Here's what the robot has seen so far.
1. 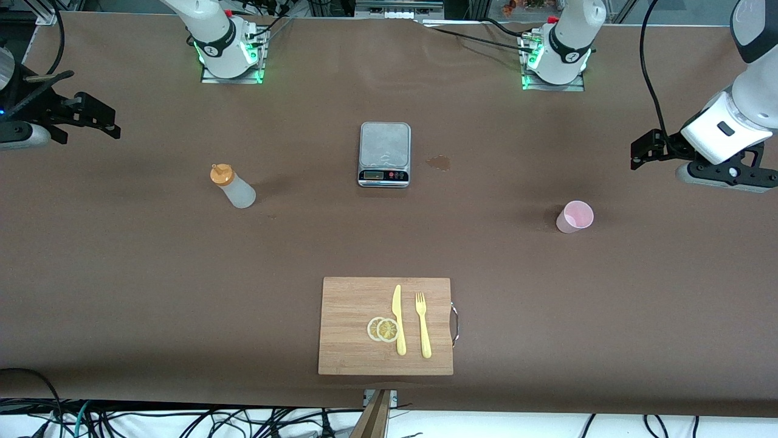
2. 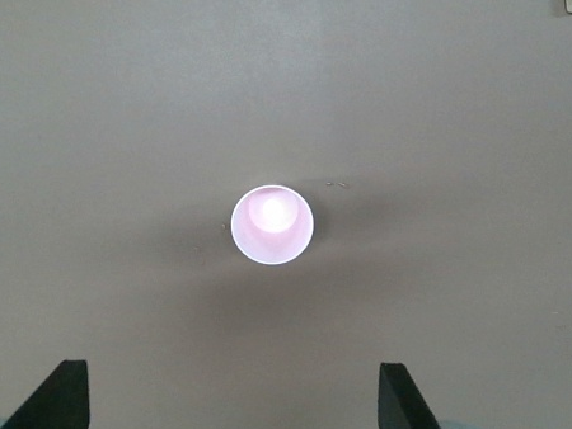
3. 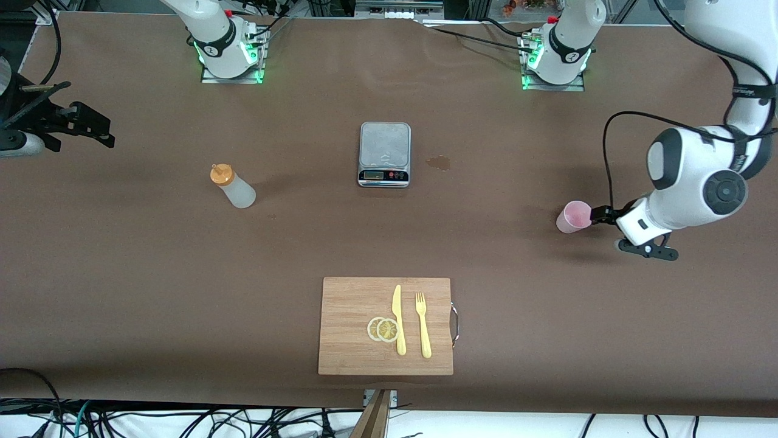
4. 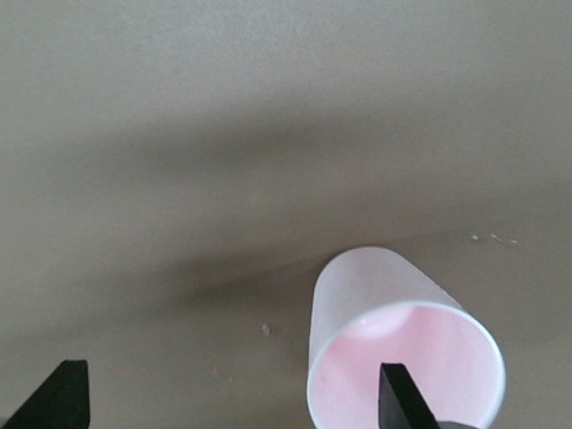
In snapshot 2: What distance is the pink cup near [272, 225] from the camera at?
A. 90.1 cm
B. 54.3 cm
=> B. 54.3 cm
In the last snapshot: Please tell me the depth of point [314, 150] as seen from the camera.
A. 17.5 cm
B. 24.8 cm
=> B. 24.8 cm
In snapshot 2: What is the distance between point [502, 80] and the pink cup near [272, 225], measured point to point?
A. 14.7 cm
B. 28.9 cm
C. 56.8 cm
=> B. 28.9 cm
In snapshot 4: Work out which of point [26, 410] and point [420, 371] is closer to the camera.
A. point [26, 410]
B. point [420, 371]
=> A. point [26, 410]
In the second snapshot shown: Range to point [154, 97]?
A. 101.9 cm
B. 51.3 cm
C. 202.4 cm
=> B. 51.3 cm
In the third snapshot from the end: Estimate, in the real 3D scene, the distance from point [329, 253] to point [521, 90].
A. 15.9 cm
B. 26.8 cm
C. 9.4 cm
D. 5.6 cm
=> B. 26.8 cm
